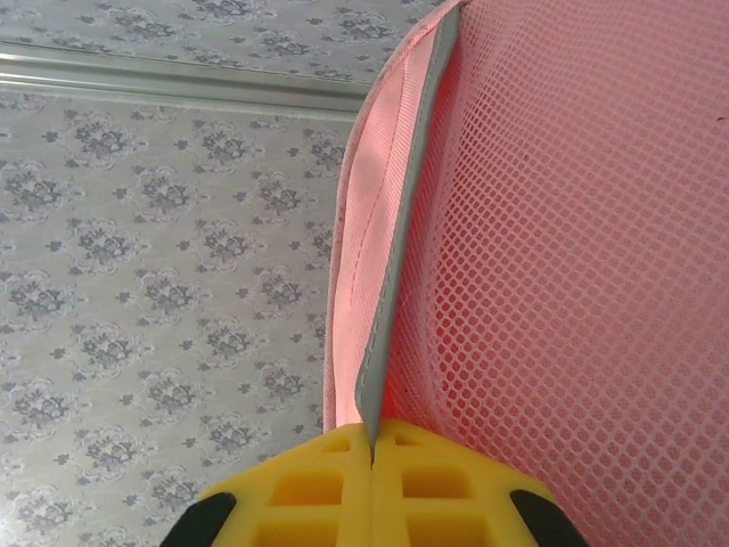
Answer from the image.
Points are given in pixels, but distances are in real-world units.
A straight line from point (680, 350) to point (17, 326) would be 23 inches long.
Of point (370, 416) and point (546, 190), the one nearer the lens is point (370, 416).
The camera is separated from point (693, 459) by 3 inches.
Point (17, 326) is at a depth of 18 inches.
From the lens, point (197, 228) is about 20 inches away.
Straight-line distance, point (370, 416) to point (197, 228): 19 inches.
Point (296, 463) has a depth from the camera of 3 inches.
